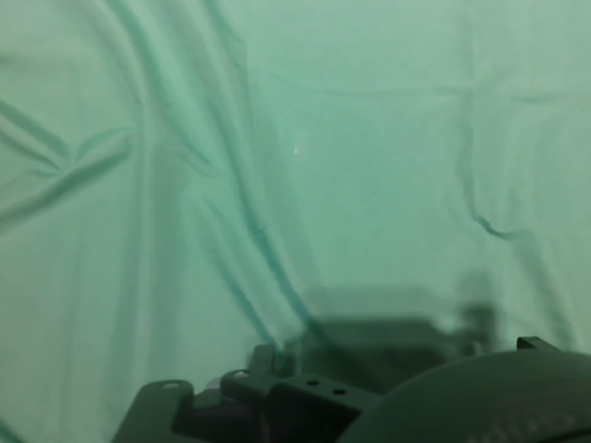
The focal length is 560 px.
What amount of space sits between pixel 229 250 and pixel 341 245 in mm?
86

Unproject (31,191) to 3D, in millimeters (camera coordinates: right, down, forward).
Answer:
(-201, -23, 426)

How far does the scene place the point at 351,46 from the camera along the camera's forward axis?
1.389 feet

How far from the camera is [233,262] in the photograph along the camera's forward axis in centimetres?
42.6

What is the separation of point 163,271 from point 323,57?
0.669 ft

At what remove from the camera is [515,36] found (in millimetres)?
422

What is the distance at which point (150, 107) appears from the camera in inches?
16.67

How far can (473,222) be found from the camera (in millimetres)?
424

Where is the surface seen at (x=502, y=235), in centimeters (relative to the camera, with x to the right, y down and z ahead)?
(15.8, 1.1, 42.4)

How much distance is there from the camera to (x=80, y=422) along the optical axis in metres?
0.431

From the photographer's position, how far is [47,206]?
427 millimetres

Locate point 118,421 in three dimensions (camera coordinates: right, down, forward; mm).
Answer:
(-136, 154, 431)

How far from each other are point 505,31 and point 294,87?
16.4 cm

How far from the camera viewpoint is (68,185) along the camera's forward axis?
0.426m

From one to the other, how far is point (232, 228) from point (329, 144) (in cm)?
9.8

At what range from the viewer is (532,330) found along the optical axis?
16.79 inches

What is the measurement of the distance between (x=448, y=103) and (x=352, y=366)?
0.700 feet

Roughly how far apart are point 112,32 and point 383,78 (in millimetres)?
208
